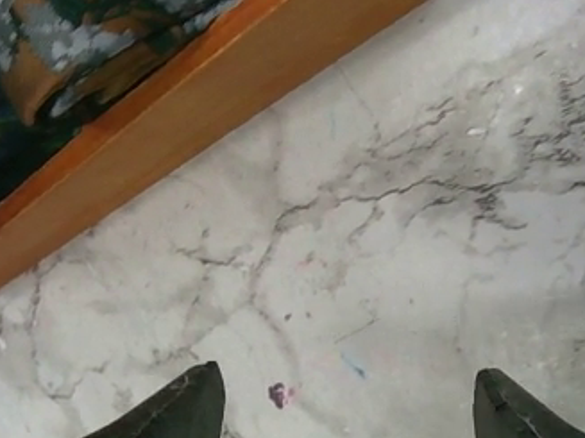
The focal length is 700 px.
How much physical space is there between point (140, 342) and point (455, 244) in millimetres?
146

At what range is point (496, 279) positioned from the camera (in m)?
0.180

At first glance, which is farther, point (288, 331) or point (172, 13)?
point (288, 331)

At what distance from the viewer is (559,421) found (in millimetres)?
104

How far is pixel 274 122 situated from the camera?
0.218 metres

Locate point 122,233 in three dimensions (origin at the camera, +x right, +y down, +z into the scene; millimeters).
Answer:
(-63, 6, 273)

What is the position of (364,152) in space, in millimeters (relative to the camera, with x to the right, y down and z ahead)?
(20, -18, 200)

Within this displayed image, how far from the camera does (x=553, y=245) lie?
0.169 meters

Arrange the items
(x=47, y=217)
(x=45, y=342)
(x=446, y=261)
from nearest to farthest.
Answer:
(x=446, y=261)
(x=47, y=217)
(x=45, y=342)

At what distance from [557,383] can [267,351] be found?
0.100m

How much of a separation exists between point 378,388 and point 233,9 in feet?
0.385

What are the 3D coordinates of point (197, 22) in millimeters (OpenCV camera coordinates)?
(-20, -42, 159)

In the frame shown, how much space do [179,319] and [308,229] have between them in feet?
0.241

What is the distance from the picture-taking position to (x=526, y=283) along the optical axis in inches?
6.89

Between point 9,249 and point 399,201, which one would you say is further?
point 9,249

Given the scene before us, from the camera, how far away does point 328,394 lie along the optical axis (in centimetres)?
22.4

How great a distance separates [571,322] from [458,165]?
0.163ft

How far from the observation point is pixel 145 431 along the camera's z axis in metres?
0.107

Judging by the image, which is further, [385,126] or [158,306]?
[158,306]

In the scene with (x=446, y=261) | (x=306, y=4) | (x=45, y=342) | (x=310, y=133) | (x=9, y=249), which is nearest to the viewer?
(x=306, y=4)

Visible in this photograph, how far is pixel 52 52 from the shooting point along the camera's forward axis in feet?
0.495

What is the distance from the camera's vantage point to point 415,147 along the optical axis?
0.189 meters

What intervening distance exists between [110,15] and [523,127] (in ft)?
0.315
